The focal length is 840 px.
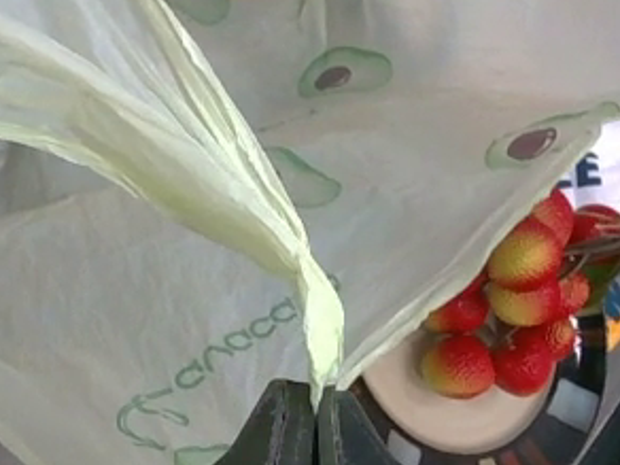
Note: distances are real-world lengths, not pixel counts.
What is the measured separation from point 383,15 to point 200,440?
1.057ft

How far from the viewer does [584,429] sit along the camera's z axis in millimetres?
502

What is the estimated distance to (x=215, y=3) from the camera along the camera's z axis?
1.581 ft

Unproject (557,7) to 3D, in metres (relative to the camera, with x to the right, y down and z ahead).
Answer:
(0.115, -0.104, 0.393)

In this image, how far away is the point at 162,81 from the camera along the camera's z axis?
14.7 cm

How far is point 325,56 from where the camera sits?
1.672ft

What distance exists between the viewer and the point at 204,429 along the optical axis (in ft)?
0.811

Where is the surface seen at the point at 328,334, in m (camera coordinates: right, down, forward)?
(0.003, 0.017, 0.137)

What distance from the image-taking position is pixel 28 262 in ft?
0.977

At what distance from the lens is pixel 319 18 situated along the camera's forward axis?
0.516m

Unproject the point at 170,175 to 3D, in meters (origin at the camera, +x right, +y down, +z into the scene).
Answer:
(-0.024, -0.010, 0.146)

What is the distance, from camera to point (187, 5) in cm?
47.3

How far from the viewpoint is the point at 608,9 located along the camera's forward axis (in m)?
0.373
